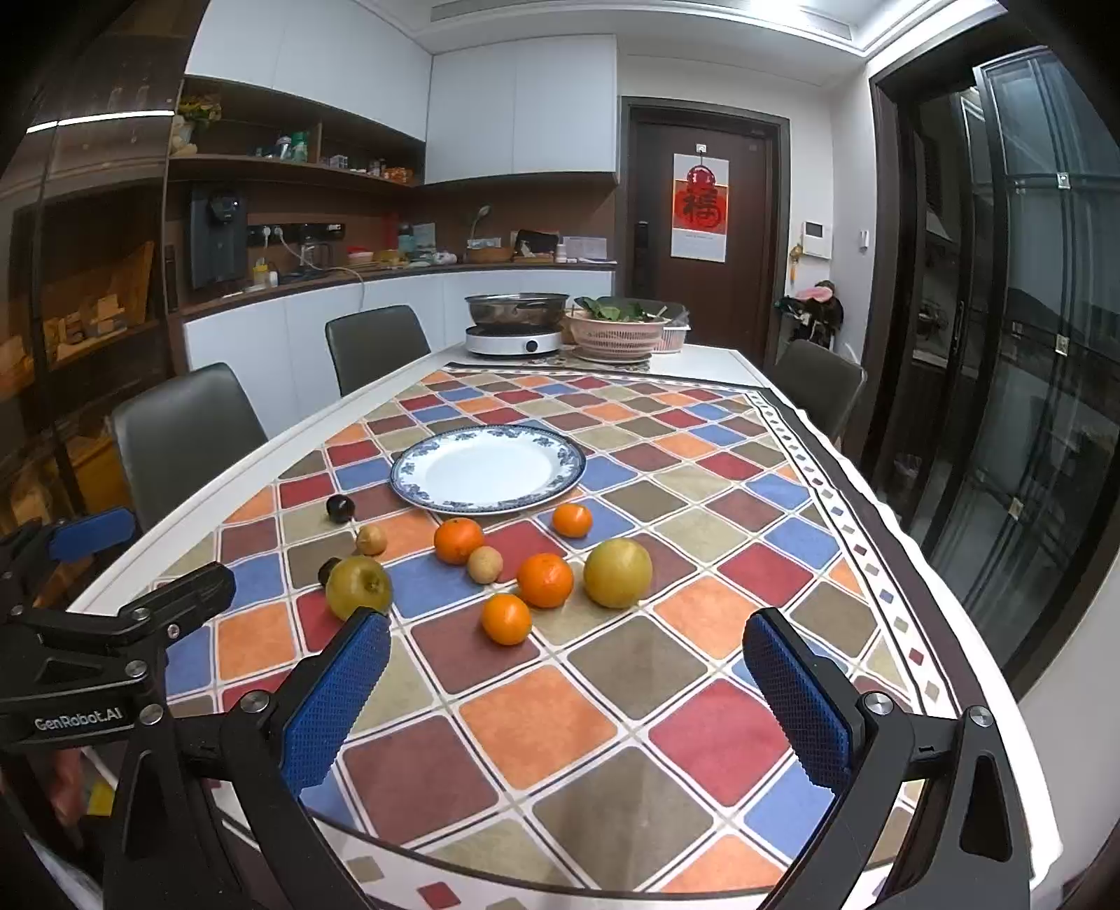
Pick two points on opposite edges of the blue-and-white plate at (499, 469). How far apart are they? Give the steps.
True span ≈ 21.7 cm
Edge pixels: (390, 475), (585, 465)
Span in the image = √((585 - 390)² + (475 - 465)²) = 195 px
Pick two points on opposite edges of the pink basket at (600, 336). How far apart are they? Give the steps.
True span ≈ 20.6 cm
Edge pixels: (572, 334), (661, 340)
Span in the image = √((661 - 572)² + (340 - 334)²) = 89 px
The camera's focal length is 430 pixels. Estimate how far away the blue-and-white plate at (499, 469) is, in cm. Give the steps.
Depth = focal length × true span / span in the image = 430 × 21.7 / 195 = 47.9 cm
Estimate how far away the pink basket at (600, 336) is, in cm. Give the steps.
Depth = focal length × true span / span in the image = 430 × 20.6 / 89 = 99.5 cm
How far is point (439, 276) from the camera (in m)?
1.989
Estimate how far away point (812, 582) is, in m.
0.322
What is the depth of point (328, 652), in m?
0.082
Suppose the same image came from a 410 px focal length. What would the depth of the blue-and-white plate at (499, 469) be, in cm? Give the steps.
Depth = focal length × true span / span in the image = 410 × 21.7 / 195 = 45.6 cm
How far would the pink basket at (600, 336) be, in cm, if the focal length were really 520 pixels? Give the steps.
Depth = focal length × true span / span in the image = 520 × 20.6 / 89 = 120.4 cm
